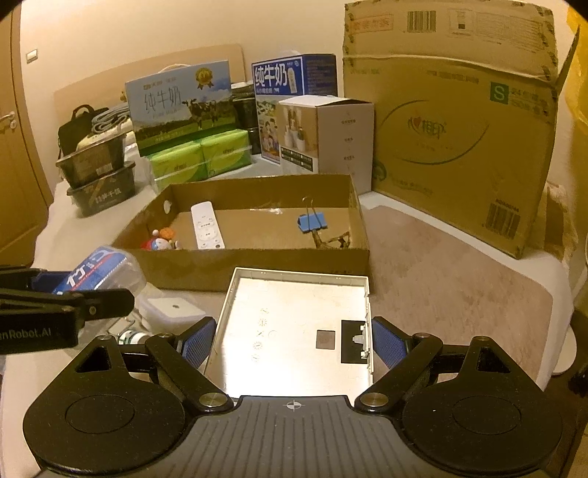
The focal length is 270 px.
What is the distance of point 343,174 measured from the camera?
17.06 inches

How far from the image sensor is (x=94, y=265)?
0.16 meters

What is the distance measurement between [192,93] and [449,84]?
0.56m

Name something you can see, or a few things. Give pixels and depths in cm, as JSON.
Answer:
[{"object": "small green-capped bottle", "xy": [134, 336], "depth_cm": 23.7}, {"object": "white adapter", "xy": [173, 311], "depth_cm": 24.5}, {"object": "flat white square plate", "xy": [294, 331], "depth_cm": 13.9}]

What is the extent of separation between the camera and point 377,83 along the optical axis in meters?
0.40

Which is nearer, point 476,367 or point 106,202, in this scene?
point 476,367

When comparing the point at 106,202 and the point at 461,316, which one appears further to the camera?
the point at 106,202

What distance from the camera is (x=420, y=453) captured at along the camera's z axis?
1.51 inches

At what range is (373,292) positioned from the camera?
31.1cm

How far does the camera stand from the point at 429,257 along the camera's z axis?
35.2 cm

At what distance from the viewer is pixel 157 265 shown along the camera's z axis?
30.6 centimetres

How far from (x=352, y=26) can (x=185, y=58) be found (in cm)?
152.3

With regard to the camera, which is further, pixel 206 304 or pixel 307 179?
pixel 307 179

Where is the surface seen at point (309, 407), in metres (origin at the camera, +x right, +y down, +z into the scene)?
(0.004, 0.035, 0.056)

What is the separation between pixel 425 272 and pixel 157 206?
43.2 centimetres

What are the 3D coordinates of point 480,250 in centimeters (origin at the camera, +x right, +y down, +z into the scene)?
(28.5, -0.6, 35.1)

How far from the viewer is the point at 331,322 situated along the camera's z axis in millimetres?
143

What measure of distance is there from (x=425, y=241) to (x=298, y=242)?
194 millimetres
